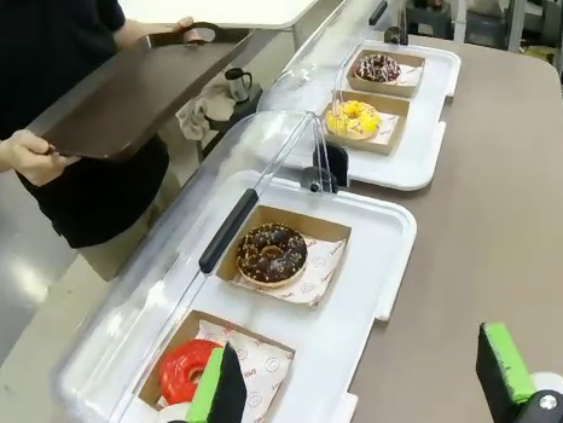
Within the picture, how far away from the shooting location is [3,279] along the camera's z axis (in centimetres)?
164.2

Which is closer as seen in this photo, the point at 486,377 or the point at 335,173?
the point at 486,377

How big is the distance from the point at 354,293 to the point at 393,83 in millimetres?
492

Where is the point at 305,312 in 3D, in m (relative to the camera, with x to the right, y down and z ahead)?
(0.027, 0.121, 0.515)

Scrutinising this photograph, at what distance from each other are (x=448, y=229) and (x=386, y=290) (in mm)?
152

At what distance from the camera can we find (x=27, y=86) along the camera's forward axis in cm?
54.8

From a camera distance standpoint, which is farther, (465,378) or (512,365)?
(465,378)

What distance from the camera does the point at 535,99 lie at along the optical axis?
0.83 m

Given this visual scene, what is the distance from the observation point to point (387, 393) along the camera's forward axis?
1.484 ft

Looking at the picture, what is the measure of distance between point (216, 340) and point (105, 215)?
0.36 metres

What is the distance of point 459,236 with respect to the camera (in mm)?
596

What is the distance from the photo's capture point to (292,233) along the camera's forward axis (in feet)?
1.92

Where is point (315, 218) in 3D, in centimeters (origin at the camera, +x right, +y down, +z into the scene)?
(4.6, 0.9, 58.7)

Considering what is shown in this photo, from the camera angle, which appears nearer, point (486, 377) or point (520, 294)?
point (486, 377)

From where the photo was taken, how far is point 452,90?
0.83 m

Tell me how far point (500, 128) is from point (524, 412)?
31.62 inches

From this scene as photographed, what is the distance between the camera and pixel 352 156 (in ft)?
2.31
